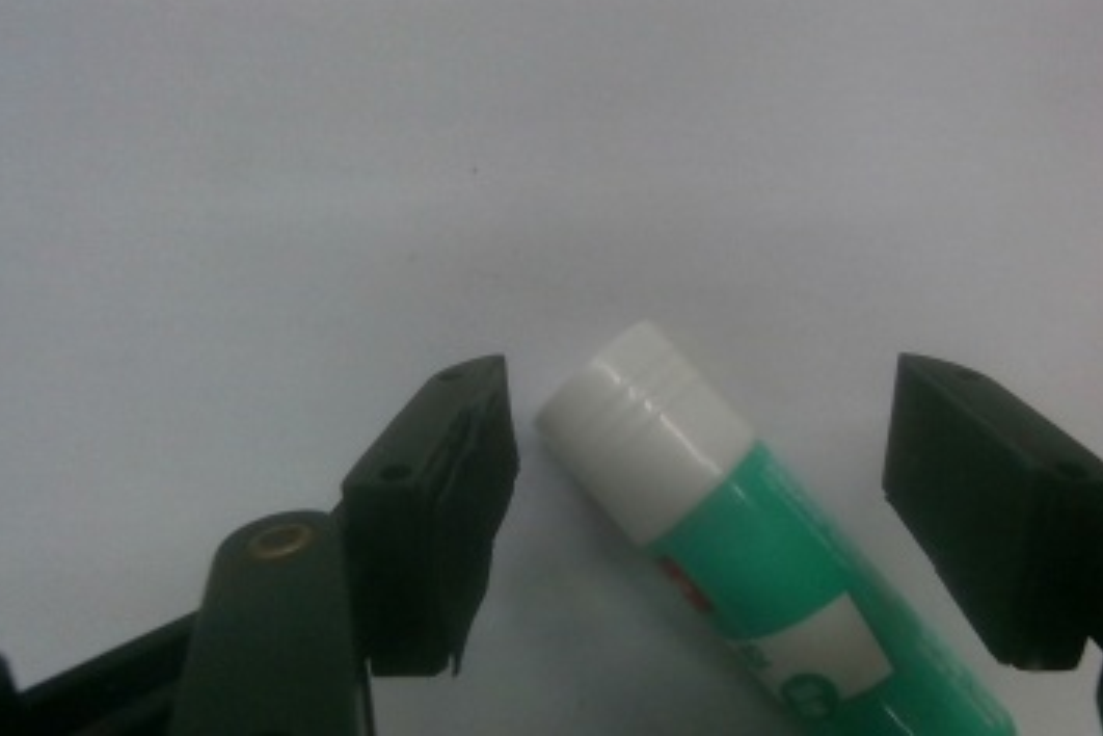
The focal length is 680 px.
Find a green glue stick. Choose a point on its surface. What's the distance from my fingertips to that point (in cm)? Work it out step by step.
Where the fingertips would meet: at (694, 406), depth ≈ 11.4 cm
Green glue stick: at (740, 550), depth ≈ 9.5 cm
Forward = object depth − fingertip depth = 9.5 − 11.4 = -1.9 cm
Right of the fingertips ≈ 0.5 cm
Down from the fingertips ≈ 1.9 cm
Straight-line distance = √(forward² + right² + down²) = √((-1.9)² + 0.5² + 1.9²) = 2.7 cm
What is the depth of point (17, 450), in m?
0.109
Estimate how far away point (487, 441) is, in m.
0.084
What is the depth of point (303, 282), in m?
0.121
